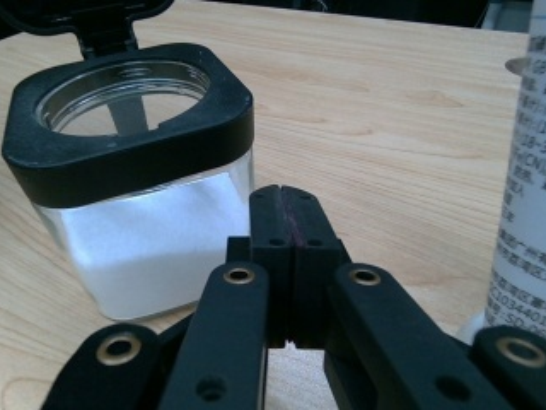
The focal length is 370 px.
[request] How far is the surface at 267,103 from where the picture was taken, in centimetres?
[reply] 28.4 cm
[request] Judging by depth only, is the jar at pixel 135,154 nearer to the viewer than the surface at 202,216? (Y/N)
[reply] Y
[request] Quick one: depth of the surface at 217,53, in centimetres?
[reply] 36.3 cm
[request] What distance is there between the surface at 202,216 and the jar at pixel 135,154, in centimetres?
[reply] 3.3 cm
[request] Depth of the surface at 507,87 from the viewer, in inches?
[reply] 11.4 in
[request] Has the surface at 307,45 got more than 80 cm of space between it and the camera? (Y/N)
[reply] N
